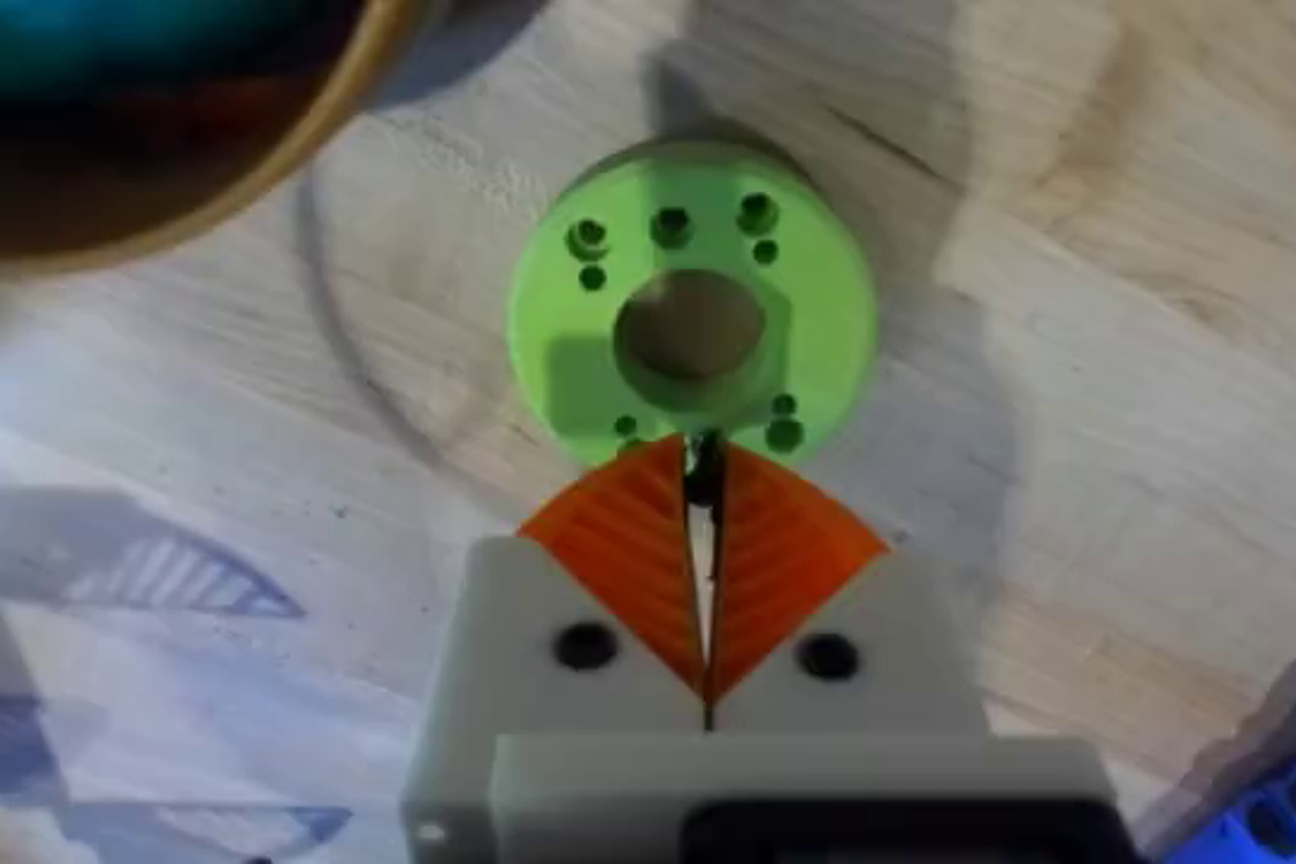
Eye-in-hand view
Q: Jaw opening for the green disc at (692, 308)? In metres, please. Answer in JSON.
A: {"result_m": 0.085}
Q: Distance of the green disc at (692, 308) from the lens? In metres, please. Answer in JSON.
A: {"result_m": 0.224}
